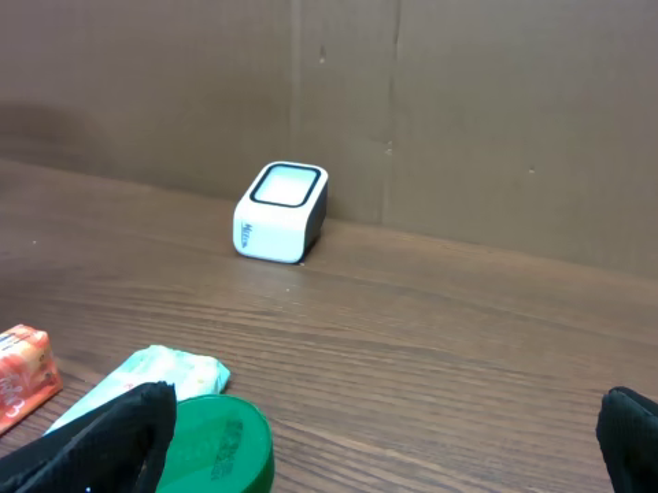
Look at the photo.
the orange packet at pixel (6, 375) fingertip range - 31 centimeters
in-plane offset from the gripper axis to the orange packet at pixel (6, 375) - 25 centimeters to the left / 12 centimeters down
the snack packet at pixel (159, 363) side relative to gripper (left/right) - left
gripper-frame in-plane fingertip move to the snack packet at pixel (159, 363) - 17 centimeters to the left / 14 centimeters down
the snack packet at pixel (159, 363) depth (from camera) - 32 centimeters
